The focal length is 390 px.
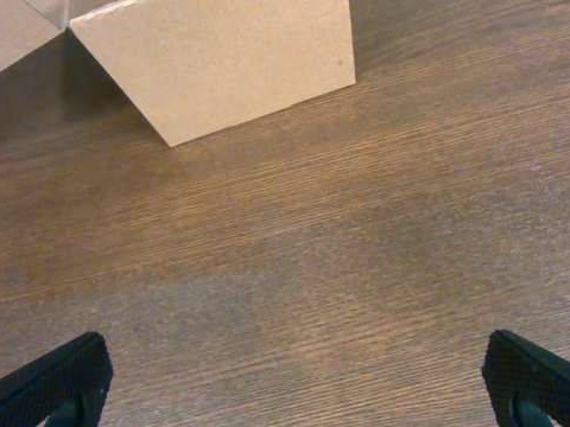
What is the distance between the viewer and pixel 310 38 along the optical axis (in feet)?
0.71

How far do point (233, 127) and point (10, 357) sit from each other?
192 millimetres

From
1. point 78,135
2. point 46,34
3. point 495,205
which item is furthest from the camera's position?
point 78,135

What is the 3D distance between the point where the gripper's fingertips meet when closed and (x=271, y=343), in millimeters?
109

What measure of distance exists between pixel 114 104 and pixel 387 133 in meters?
0.21

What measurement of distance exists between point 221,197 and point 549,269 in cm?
18.4

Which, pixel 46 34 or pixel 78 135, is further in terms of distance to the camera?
pixel 78 135

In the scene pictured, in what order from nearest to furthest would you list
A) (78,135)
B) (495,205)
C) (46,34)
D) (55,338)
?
(46,34) → (495,205) → (55,338) → (78,135)

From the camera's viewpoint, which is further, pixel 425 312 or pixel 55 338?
pixel 55 338

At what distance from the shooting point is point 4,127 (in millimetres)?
316

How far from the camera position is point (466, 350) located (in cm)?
17.7

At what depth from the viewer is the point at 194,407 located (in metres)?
0.19

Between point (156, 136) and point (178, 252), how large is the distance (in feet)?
0.30

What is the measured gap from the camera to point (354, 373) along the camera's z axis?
184 millimetres

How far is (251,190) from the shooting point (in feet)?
0.79

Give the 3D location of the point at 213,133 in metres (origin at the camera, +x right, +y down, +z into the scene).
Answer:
(-0.049, -0.055, 0.266)

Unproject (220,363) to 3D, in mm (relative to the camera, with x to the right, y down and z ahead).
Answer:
(-33, 78, 200)

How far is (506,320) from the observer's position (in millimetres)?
178

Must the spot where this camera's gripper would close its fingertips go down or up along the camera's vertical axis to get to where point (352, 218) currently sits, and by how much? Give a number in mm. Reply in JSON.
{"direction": "up", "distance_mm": 31}

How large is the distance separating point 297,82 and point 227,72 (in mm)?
45

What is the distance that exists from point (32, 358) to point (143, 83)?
0.17 m

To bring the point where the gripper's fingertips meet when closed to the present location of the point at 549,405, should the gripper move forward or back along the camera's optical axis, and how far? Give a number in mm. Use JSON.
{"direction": "back", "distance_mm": 25}

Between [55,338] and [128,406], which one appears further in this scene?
[55,338]

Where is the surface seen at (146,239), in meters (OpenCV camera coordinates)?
(-0.085, 0.016, 0.242)

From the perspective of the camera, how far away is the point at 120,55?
7.90 inches

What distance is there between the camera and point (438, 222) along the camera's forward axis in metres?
0.20

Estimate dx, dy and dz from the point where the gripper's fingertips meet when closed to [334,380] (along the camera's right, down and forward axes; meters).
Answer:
(0.020, 0.047, 0.090)
